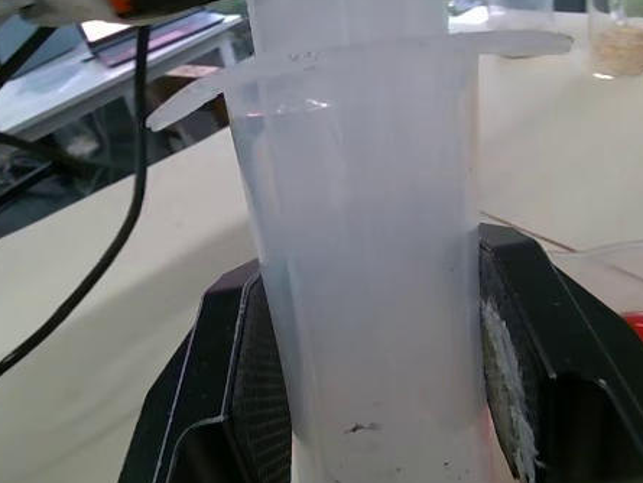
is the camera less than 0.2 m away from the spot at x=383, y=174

Yes.

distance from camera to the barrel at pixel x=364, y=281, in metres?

Close to 0.079 m.

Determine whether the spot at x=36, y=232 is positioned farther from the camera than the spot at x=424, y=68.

Yes.

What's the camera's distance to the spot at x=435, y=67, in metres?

0.072 m from the camera.

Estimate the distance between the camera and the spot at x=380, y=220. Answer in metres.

It's roughly 0.077 m from the lens.

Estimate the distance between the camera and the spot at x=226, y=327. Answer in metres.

0.072 m.

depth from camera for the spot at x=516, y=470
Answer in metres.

I'd say 0.071 m.

